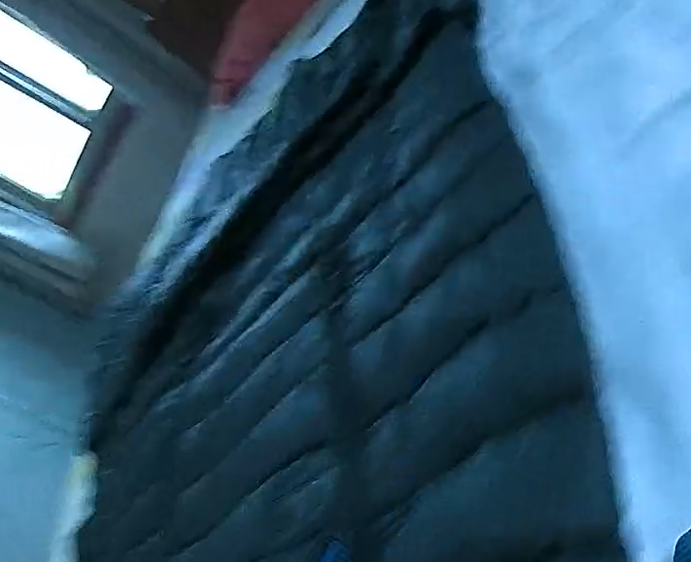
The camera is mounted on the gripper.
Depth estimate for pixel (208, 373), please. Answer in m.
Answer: 0.330 m.
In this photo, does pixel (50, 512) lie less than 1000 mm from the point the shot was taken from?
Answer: No.
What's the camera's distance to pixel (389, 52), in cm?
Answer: 35.8 cm.
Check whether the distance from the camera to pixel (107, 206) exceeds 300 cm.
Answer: No.
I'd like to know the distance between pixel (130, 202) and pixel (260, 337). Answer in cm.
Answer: 218.4 cm.
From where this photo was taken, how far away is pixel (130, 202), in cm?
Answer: 228.3 cm.
